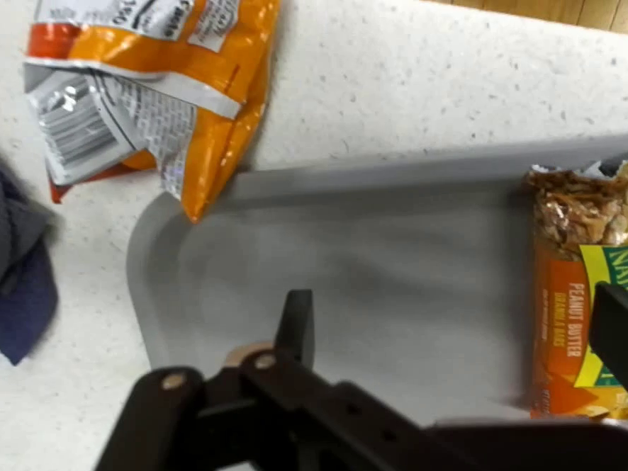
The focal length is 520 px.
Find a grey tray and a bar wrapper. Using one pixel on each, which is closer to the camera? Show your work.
Grey tray: pixel (396, 234), depth ≈ 24.4 cm
Bar wrapper: pixel (147, 68), depth ≈ 18.9 cm
Comparison: 18.9 < 24.4
Answer: bar wrapper
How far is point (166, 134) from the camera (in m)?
0.201
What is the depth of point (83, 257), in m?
0.282
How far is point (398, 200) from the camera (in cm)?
23.8
